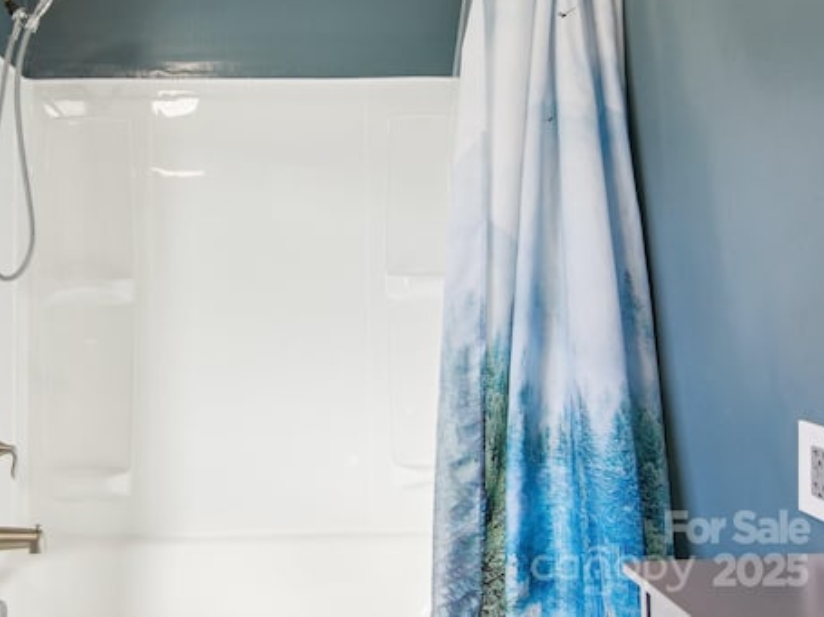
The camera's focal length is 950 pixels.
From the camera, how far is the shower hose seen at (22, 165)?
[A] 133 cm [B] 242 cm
B
